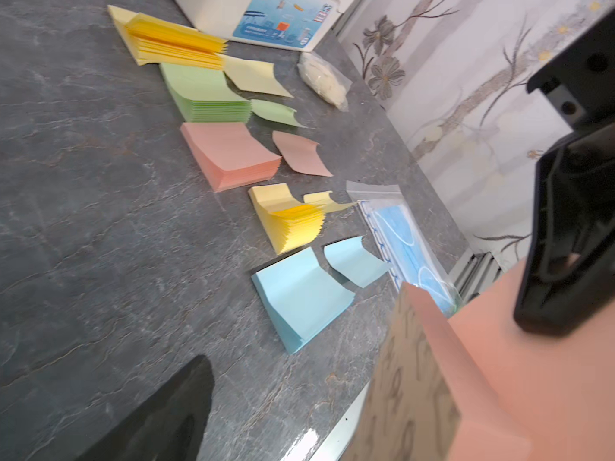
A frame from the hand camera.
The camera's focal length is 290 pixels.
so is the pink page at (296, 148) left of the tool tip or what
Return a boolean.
True
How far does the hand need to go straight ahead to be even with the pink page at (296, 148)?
13.7 inches
